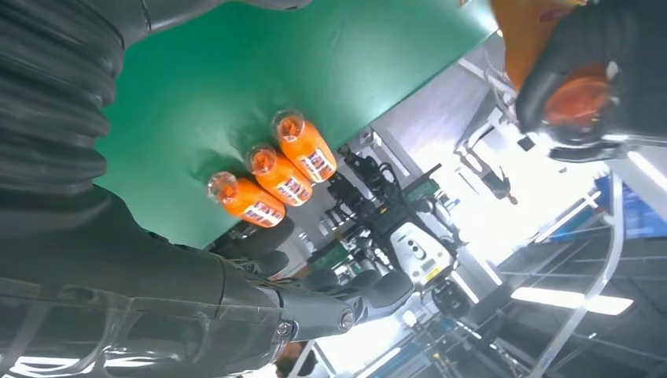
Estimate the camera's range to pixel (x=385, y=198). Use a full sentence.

The distance between the lens and pixel (x=385, y=198) is 79.9 inches.

